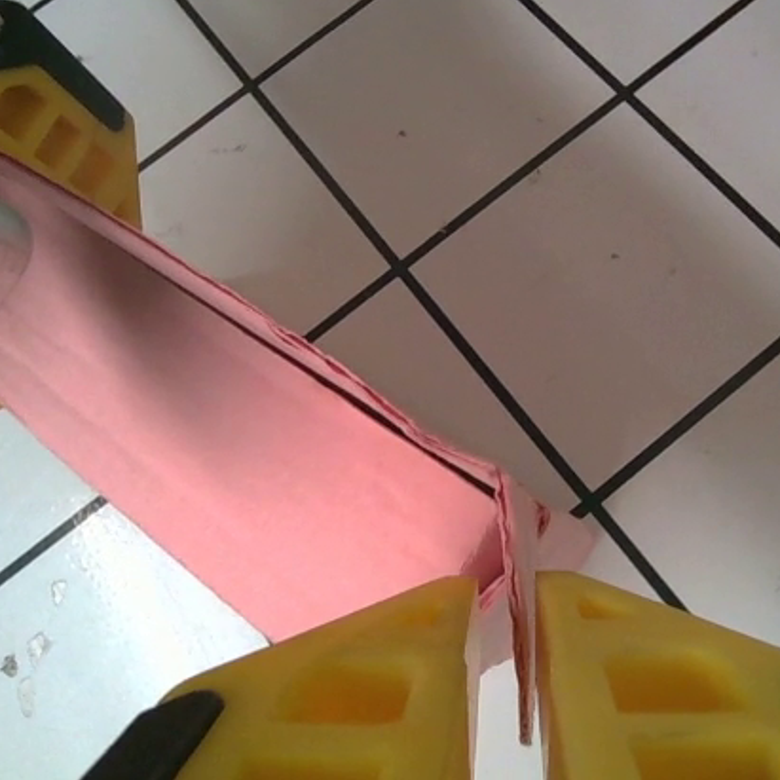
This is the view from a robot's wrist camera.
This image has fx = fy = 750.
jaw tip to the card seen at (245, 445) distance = 6.2 cm.
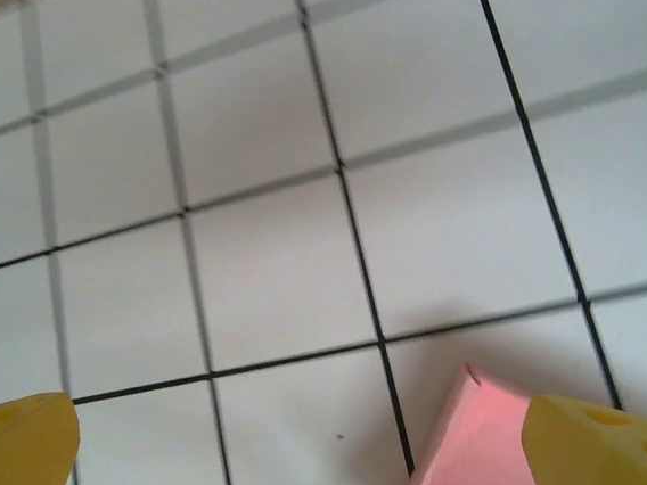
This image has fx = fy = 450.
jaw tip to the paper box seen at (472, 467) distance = 17.0 cm.
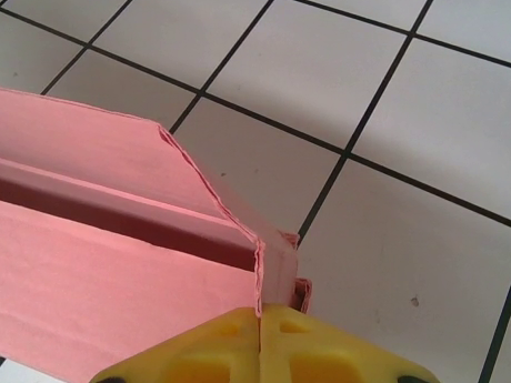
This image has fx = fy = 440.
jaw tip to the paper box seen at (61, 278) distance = 6.5 cm.
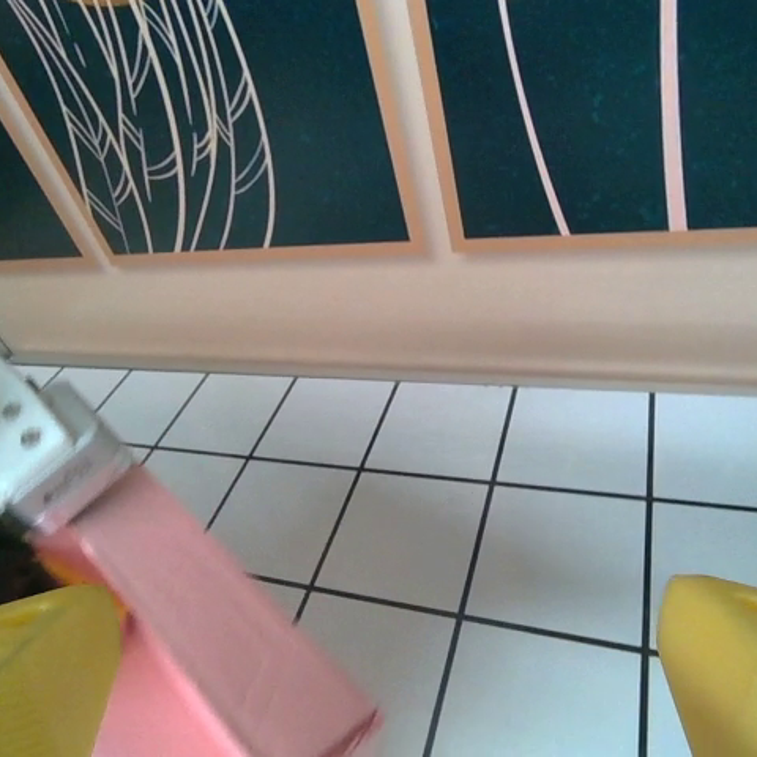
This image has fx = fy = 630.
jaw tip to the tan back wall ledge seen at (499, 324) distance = 43.0 cm.
